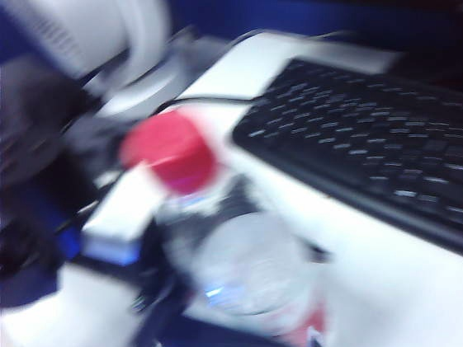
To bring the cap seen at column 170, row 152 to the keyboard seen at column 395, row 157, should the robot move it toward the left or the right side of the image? Right.
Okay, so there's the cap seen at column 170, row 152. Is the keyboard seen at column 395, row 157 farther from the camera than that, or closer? Farther.
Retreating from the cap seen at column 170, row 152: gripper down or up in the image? Down.
